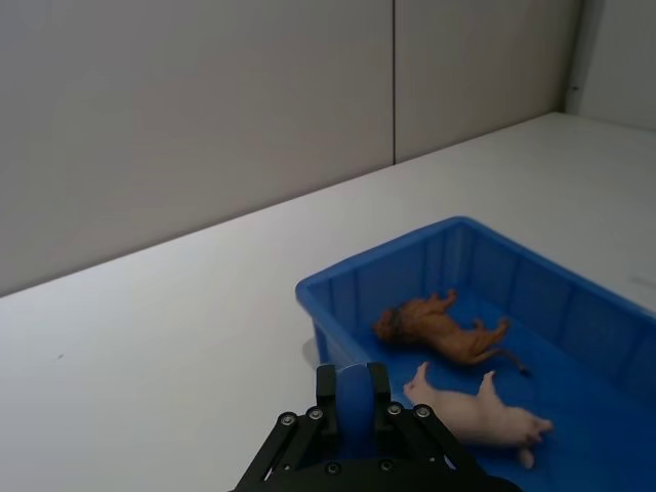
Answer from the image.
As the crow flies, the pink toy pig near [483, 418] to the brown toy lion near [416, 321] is 3.3 in.
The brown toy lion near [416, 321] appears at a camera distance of 12.1 in.
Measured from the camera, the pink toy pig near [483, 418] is 9.6 in away.
